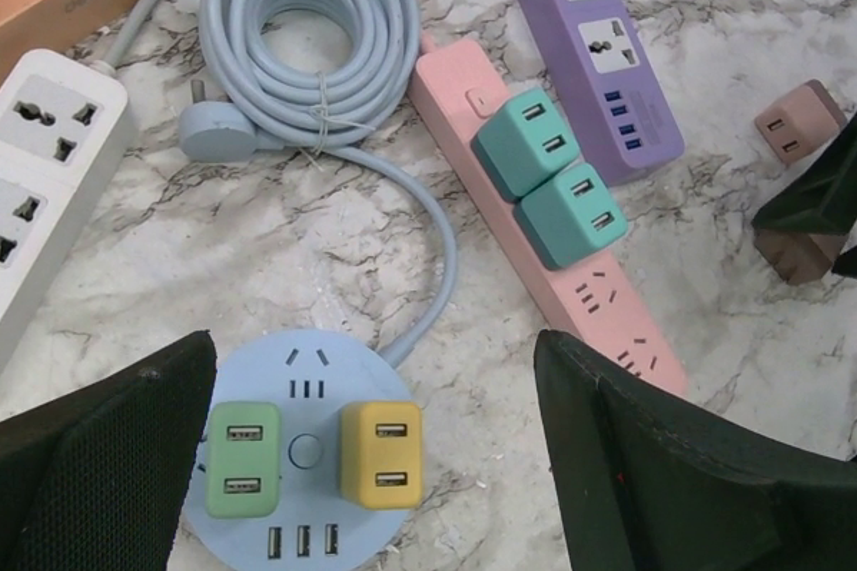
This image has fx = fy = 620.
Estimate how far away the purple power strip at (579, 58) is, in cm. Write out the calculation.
True span ≈ 5.7 cm
Edges: (549, 72), (636, 35)
Apparent span = √((636 − 549)² + (72 − 35)²) = 95 px
Depth = focal length × true span ÷ apparent span = 620 × 5.7 ÷ 95 = 37.2 cm
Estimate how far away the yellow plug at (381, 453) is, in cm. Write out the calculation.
True span ≈ 3.9 cm
Edges: (381, 401), (381, 508)
Apparent span = 508 − 401 = 107 px
Depth = focal length × true span ÷ apparent span = 620 × 3.9 ÷ 107 = 22.6 cm
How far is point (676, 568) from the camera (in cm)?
7.7
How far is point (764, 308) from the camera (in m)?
0.398
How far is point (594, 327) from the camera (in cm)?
32.7
